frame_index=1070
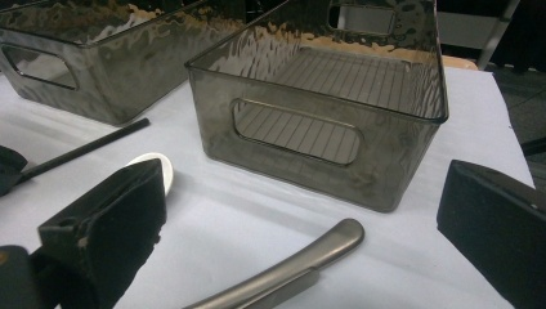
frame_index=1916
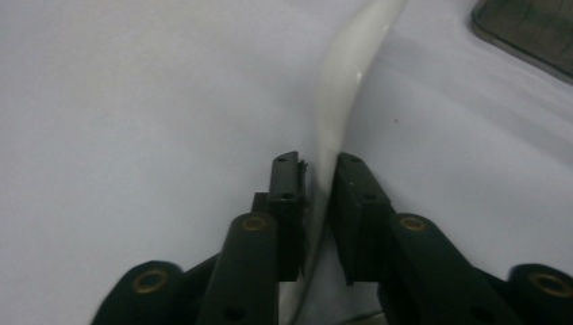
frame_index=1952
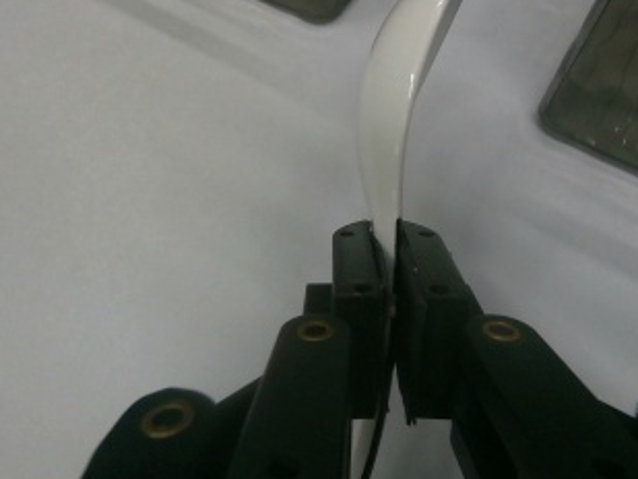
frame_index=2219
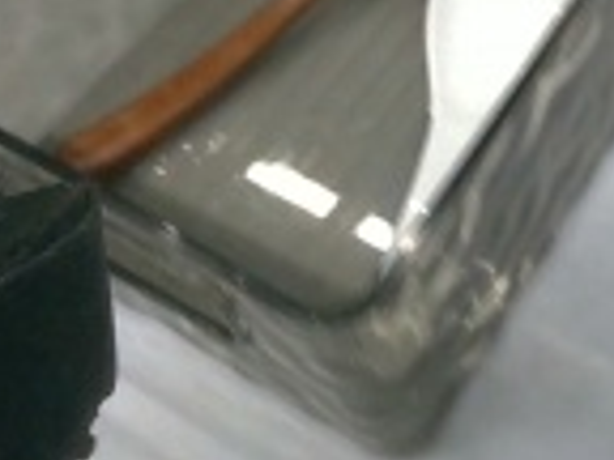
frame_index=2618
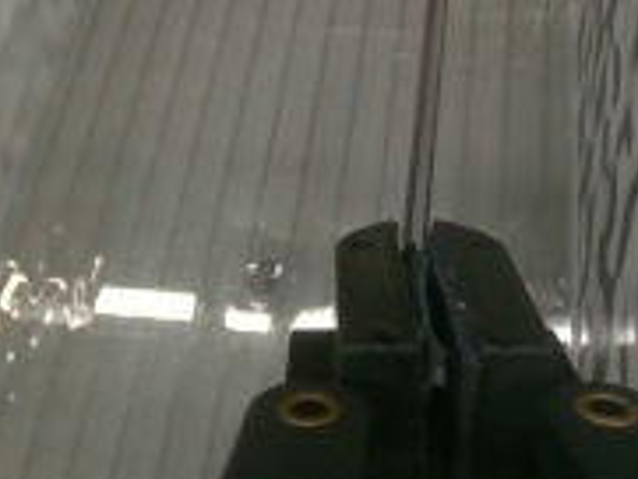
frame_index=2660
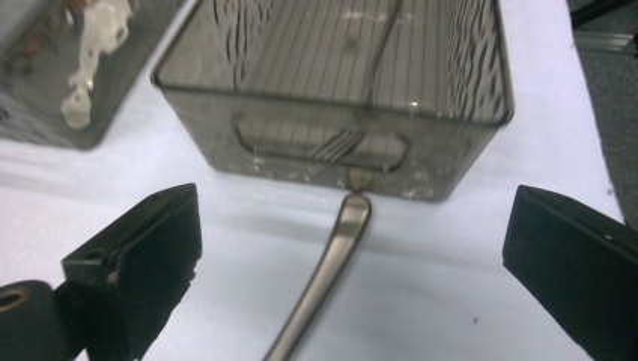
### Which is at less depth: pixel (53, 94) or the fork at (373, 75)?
pixel (53, 94)

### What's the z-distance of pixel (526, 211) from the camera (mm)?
80

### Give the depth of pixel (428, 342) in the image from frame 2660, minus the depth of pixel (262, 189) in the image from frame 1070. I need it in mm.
-43

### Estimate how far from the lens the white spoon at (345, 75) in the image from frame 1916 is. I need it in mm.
114

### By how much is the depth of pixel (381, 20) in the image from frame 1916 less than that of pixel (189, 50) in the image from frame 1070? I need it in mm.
185

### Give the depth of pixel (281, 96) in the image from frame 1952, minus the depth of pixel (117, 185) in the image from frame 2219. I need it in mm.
-101

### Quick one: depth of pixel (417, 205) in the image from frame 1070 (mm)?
191

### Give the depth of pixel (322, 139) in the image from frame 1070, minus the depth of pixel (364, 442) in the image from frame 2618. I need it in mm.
173

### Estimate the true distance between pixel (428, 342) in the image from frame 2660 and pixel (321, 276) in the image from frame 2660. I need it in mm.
61

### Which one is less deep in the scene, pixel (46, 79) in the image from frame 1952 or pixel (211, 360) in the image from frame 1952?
pixel (211, 360) in the image from frame 1952

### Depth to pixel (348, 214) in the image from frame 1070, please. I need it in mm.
185

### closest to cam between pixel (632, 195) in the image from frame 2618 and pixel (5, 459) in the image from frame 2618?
pixel (632, 195) in the image from frame 2618

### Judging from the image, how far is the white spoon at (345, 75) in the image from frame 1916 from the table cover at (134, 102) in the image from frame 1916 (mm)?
89

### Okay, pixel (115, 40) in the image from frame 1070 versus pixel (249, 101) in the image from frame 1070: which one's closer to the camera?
pixel (249, 101) in the image from frame 1070

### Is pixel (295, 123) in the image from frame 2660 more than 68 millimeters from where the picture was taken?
Yes

